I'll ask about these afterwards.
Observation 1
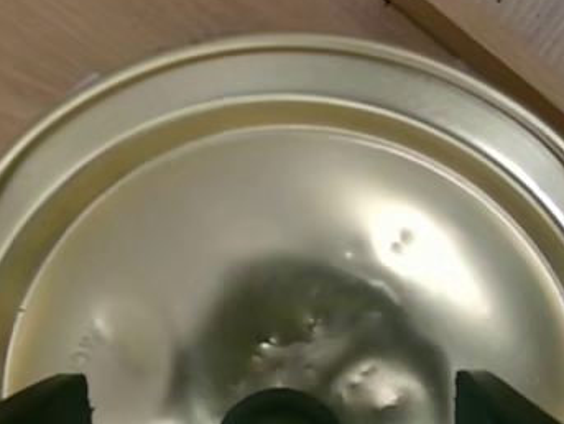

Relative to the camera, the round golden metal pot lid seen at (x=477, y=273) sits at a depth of 0.134 m.
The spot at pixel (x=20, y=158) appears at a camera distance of 0.140 m.
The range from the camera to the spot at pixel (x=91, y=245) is 0.146 m.
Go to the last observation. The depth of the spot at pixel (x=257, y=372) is 0.138 m.
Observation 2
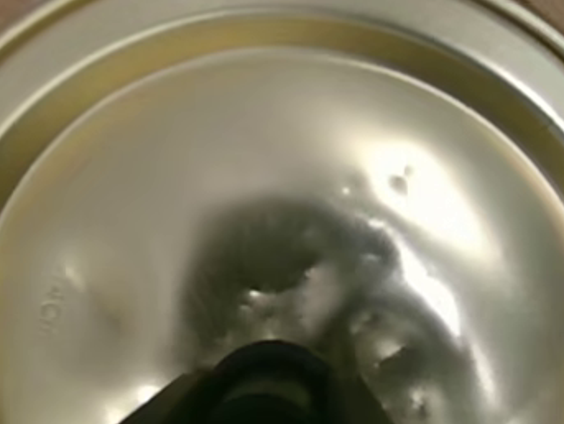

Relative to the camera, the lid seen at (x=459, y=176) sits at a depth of 0.121 m.
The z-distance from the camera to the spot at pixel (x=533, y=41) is 0.111 m.
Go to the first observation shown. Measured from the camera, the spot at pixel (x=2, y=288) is 0.146 m away.
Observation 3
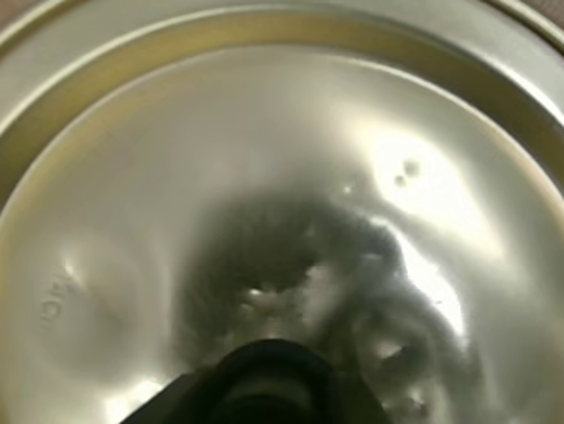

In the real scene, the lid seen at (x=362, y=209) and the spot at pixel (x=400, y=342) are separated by 0.030 m, point to point.
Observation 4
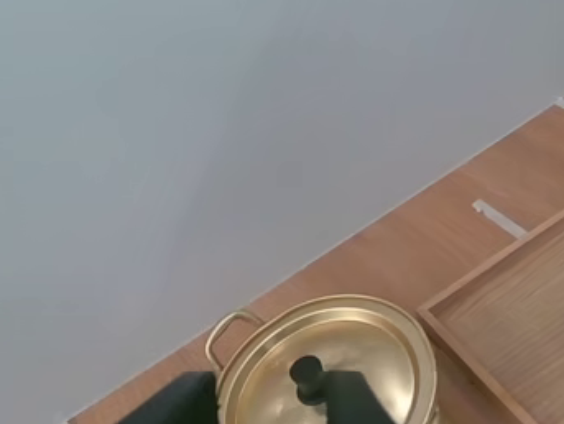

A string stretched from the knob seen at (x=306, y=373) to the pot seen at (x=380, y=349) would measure 0.061 m.
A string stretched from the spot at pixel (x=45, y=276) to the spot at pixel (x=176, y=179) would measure 0.136 m.
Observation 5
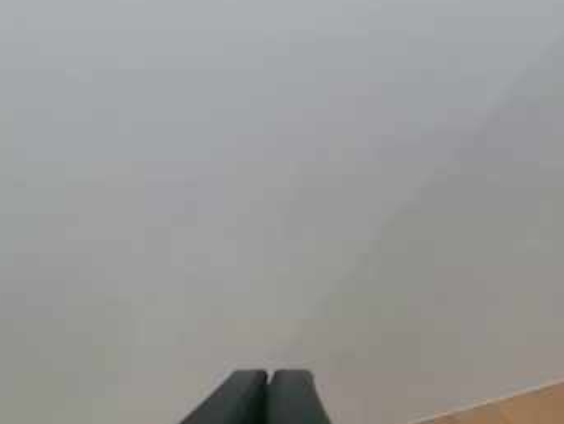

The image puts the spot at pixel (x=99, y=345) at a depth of 0.565 m.
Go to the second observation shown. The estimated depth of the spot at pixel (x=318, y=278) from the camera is 0.127 m.
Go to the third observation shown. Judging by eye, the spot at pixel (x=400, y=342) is 0.135 m from the camera.
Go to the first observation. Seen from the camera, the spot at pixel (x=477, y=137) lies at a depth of 0.129 m.
